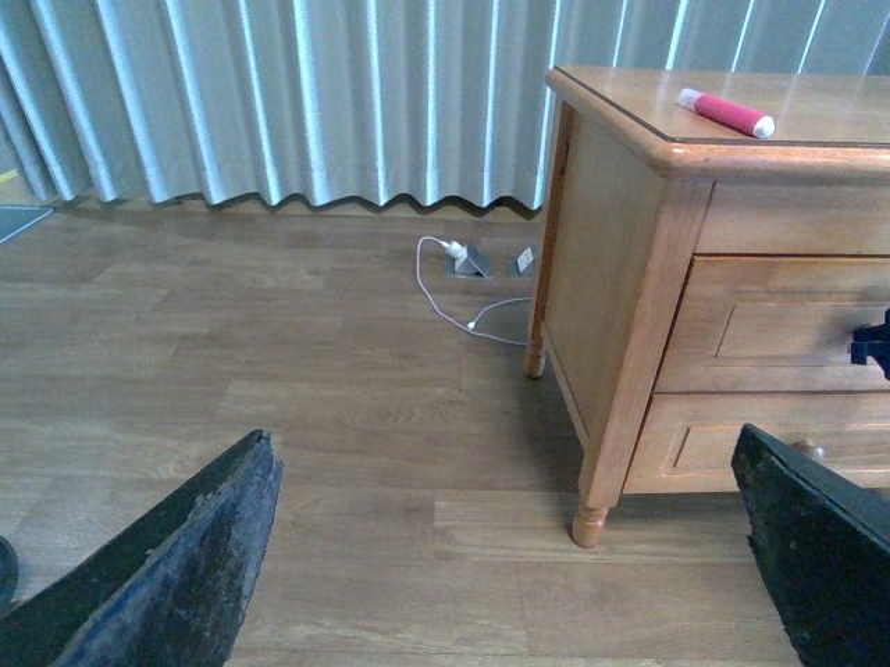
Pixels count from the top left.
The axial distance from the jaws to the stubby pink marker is 39.2 cm.
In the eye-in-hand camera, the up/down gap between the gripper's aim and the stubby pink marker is 0.5 cm up.
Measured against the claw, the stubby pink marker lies right.
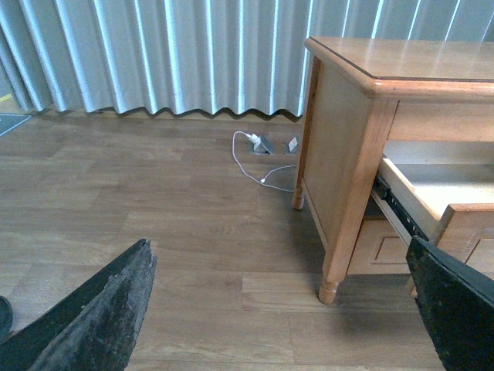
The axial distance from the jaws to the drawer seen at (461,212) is 18.9 cm.
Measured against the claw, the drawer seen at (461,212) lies right.
